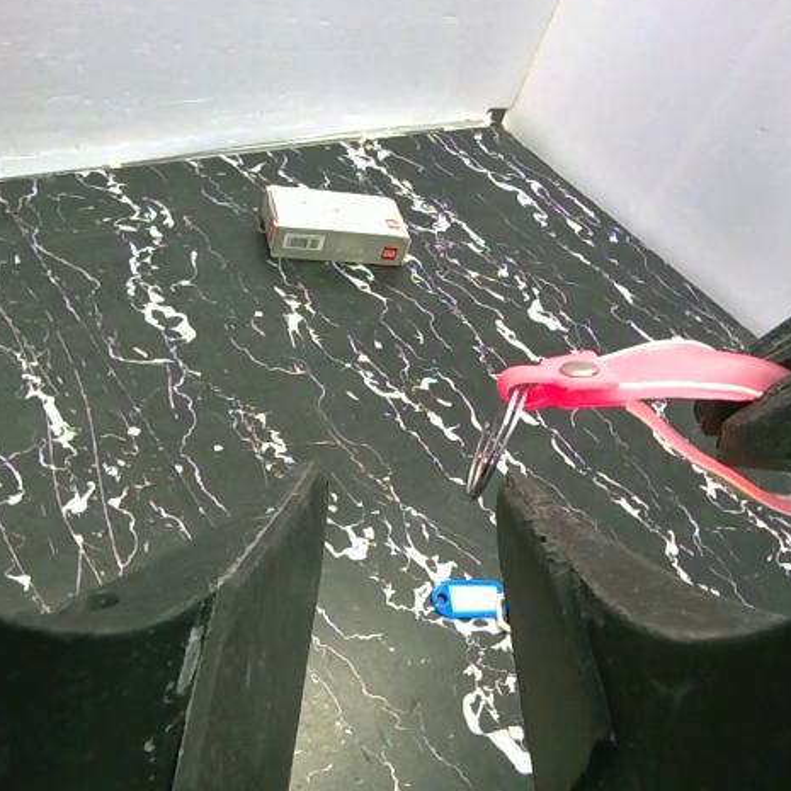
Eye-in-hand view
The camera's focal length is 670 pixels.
Is the white rectangular box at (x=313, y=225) less than 95 cm away from the gripper tips or not? Return a boolean. Answer: true
Along the gripper's forward direction, how far do the fingertips have left to the pink strap? Measure in cm. Answer: 1.4 cm
Within 3.7 cm, is the end effector aimed at the pink strap? Return a boolean. Answer: false
